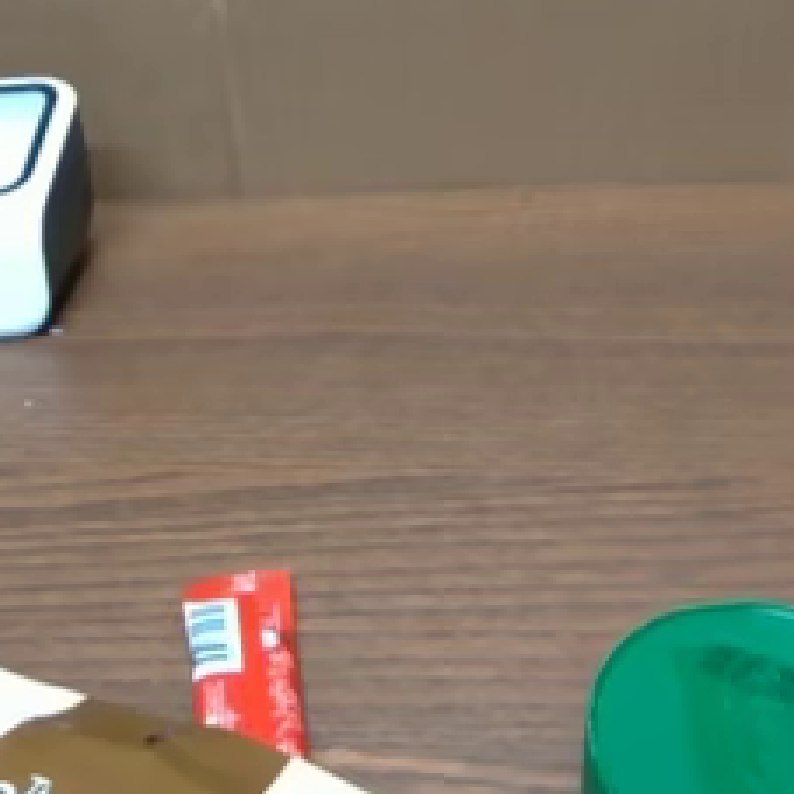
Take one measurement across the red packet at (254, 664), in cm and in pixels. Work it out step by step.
Actual size ~ 2.9 cm
Edges: (194, 669), (296, 661)
Size in pixels = sqrt((296 - 194)**2 + (669 - 661)**2) = 102 px
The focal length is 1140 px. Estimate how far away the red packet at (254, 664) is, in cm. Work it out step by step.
Depth = focal length * actual size / size in pixels = 1140 * 2.9 / 102 = 32.4 cm
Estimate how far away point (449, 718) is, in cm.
30.7
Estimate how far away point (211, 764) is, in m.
0.283
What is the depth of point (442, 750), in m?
0.298
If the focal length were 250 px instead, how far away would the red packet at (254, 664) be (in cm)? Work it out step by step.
Depth = focal length * actual size / size in pixels = 250 * 2.9 / 102 = 7.1 cm
